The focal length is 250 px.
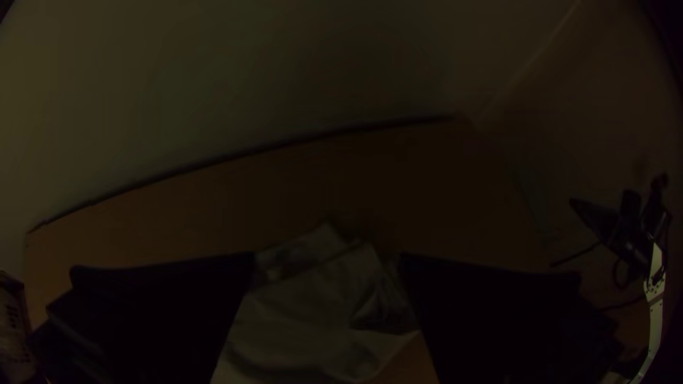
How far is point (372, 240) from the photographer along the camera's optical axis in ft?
1.293

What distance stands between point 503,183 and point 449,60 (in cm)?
38.8

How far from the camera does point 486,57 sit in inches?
18.26

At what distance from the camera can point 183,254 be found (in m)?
0.307

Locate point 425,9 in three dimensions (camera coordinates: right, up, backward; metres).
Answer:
(0.157, 0.295, -0.284)

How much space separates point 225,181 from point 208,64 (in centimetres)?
19.4

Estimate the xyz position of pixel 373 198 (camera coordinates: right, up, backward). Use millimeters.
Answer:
(84, -6, -433)

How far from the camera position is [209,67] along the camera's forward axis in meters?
0.247

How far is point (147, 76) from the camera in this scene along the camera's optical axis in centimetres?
20.6

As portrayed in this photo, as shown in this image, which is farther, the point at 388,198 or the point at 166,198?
the point at 388,198

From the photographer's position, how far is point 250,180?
0.390m

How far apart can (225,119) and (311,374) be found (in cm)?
38.6

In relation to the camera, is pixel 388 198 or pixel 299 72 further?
pixel 388 198

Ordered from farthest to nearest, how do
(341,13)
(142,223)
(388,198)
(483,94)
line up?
(483,94) > (388,198) > (142,223) > (341,13)

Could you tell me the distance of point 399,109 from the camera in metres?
0.534

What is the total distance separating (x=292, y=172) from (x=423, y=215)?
0.258 meters

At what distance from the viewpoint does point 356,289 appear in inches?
13.20

